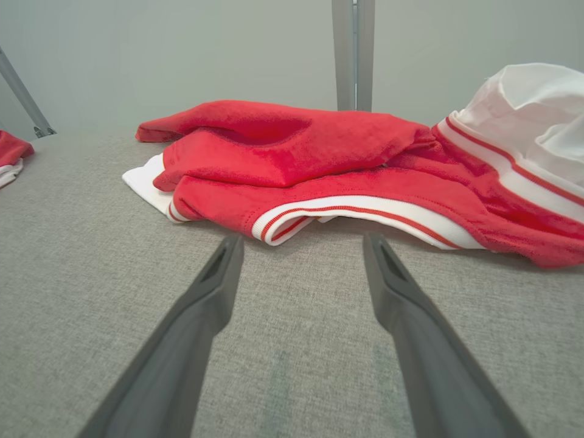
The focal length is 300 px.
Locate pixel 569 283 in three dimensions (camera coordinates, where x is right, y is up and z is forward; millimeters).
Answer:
(146, -34, 153)

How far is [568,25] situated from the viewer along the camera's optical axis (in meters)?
0.43

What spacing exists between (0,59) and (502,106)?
1.17 meters

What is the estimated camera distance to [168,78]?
26.70 inches

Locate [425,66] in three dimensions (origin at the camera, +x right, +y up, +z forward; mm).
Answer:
(238, 272, 527)

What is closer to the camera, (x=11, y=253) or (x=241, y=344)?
(x=241, y=344)

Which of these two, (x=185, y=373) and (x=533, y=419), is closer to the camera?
(x=185, y=373)

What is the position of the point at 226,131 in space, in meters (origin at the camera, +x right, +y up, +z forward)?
(-0.054, 0.072, 0.247)

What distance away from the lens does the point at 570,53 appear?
44.5 centimetres

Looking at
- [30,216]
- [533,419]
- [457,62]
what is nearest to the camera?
[533,419]

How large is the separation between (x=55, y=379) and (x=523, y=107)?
0.961 ft

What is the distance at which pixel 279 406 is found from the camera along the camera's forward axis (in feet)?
0.43

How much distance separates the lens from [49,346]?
0.551ft

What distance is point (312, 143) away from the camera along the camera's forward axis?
207 millimetres

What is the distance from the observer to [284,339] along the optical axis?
151 millimetres

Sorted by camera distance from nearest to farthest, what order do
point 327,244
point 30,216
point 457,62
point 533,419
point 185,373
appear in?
1. point 185,373
2. point 533,419
3. point 327,244
4. point 30,216
5. point 457,62

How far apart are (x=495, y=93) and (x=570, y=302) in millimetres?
123

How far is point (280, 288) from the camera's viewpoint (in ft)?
0.57

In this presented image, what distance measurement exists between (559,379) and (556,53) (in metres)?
0.56

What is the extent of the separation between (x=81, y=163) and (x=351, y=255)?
0.34m

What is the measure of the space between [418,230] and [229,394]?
0.13 meters

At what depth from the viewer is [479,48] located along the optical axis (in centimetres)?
48.3

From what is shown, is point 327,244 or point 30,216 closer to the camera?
point 327,244
